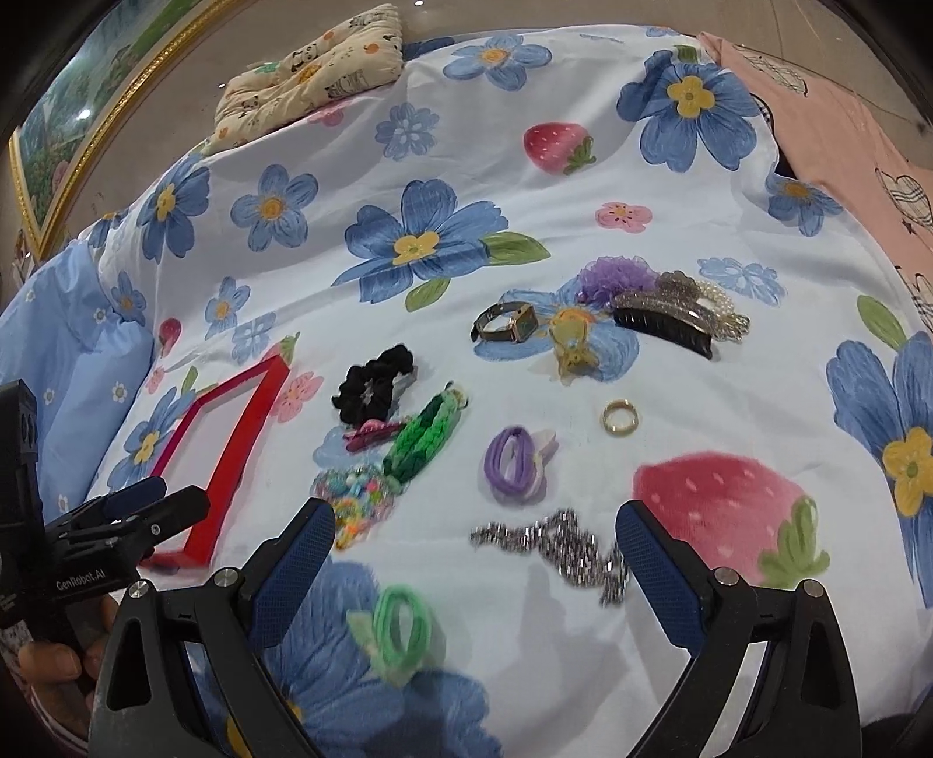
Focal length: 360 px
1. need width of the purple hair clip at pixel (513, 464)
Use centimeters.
About 3.6 centimeters across.
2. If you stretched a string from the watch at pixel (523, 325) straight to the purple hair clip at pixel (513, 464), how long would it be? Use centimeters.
Approximately 14.5 centimeters.
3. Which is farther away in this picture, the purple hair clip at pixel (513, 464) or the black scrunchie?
The farther one is the black scrunchie.
